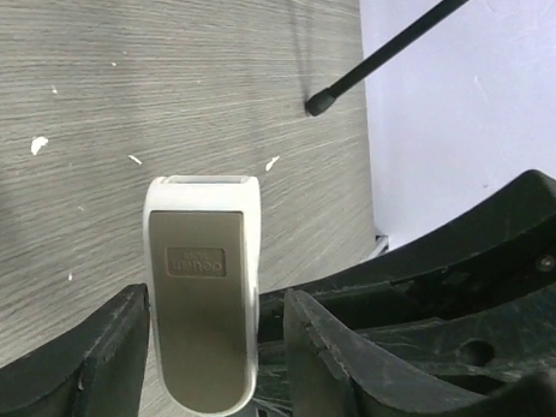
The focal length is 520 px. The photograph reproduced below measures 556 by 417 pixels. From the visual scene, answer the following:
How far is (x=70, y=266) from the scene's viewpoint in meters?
0.237

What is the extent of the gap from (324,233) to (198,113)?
244 millimetres

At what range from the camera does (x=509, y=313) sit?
15.2 cm

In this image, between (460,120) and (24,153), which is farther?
(460,120)

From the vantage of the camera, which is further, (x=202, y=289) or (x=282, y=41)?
(x=282, y=41)

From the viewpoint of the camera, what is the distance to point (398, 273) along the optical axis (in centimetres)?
17.7

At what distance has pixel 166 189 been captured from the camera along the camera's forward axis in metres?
0.128

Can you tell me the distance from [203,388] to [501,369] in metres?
0.080

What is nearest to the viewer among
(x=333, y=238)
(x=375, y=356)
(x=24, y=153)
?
(x=375, y=356)

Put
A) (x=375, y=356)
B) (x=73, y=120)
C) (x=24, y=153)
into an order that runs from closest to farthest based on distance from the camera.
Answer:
(x=375, y=356) → (x=24, y=153) → (x=73, y=120)

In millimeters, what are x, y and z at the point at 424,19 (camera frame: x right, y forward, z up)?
(118, 447, 154)

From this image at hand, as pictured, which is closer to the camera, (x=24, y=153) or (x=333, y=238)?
(x=24, y=153)

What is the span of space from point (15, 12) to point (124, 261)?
5.08 inches

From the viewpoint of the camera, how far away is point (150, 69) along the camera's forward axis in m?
0.295

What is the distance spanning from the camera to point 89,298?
247 mm

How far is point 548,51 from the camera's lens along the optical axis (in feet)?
2.058

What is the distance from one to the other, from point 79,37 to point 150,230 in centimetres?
16.3

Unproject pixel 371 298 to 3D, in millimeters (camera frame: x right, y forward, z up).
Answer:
(31, 177, -30)

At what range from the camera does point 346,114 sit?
0.610m

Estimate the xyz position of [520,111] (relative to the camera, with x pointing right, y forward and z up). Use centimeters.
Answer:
(28.4, 65.0, 11.4)

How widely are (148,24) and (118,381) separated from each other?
0.245 metres

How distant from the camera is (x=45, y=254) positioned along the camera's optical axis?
0.223 m

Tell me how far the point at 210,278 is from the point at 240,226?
16 millimetres
